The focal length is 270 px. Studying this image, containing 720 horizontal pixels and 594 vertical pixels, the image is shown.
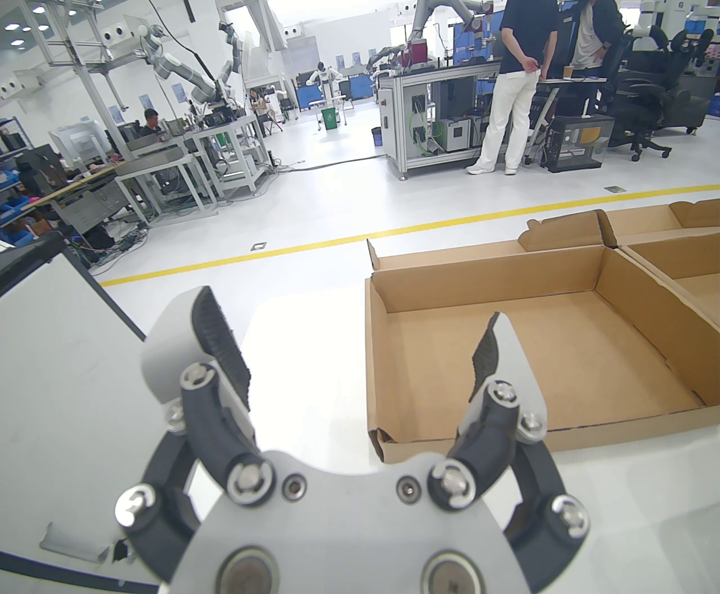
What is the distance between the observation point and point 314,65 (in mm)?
5390

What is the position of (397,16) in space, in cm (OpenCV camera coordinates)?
(81.8, -494.8, 433.0)

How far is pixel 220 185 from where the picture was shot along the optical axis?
10.903 feet

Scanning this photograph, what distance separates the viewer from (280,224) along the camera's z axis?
258.8 centimetres

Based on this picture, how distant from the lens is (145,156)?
306.4 cm

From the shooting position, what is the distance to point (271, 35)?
5.02 meters

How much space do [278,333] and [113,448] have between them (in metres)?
0.33

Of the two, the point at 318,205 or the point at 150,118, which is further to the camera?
the point at 150,118

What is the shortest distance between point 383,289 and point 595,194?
2.69m

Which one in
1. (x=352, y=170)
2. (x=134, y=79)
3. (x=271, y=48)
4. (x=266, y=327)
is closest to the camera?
(x=266, y=327)

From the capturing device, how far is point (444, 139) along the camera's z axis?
8.779ft

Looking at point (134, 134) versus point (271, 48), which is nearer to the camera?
point (134, 134)

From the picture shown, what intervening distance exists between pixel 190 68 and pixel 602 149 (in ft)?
13.87

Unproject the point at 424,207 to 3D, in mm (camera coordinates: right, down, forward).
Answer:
(644, -816, 2332)

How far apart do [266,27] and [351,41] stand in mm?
1690

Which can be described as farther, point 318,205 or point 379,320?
point 318,205

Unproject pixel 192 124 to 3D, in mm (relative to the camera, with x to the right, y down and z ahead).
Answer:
(-1940, -2154, 3148)

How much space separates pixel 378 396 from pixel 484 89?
376.2 centimetres

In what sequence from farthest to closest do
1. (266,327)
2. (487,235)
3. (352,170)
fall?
(352,170) → (487,235) → (266,327)

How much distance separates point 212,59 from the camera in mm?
4098

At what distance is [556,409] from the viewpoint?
25.2cm

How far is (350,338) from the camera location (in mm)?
388

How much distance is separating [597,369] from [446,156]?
2.99 meters
